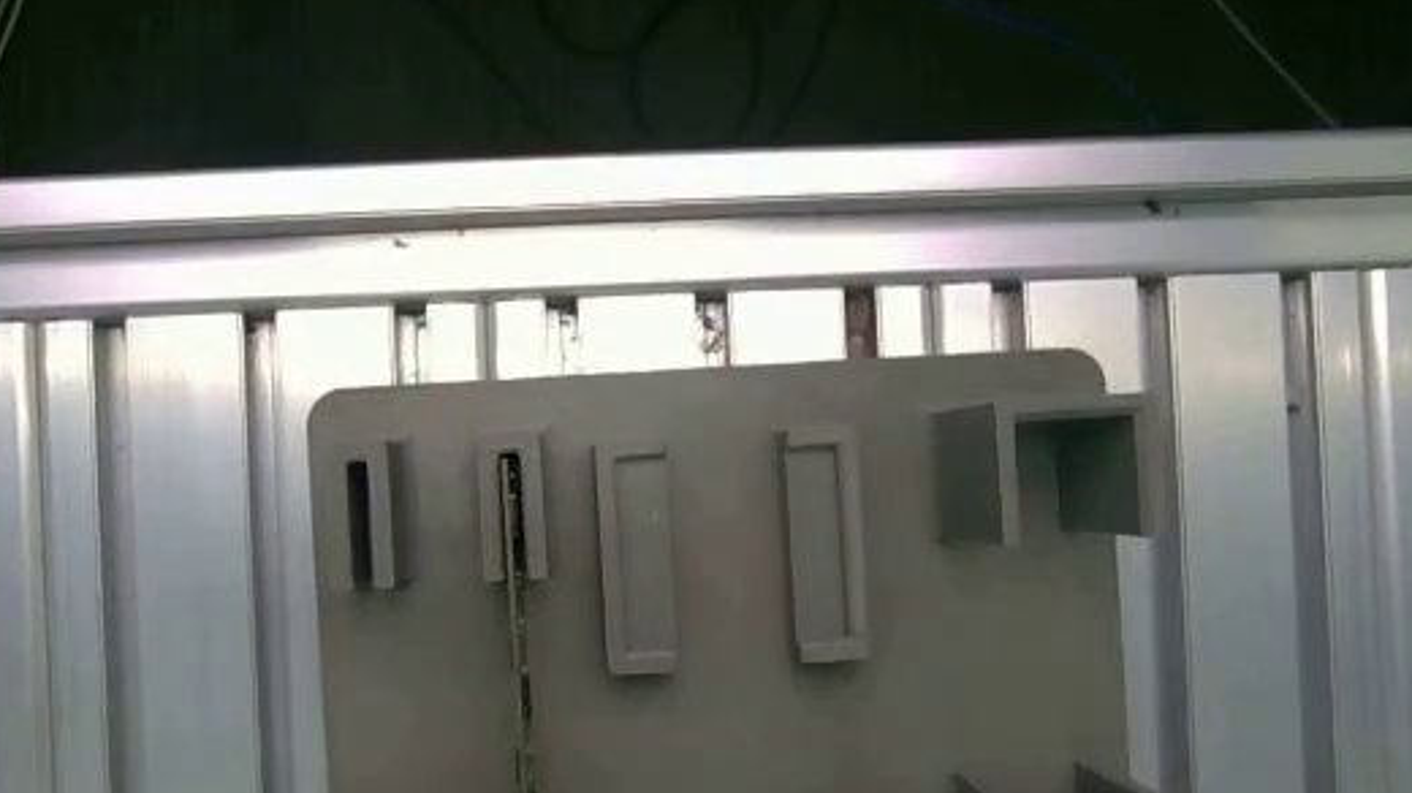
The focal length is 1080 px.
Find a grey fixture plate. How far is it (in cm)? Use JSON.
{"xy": [794, 710], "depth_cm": 27.6}
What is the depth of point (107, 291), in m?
0.283
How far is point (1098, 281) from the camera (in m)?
0.287
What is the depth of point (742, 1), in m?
1.113
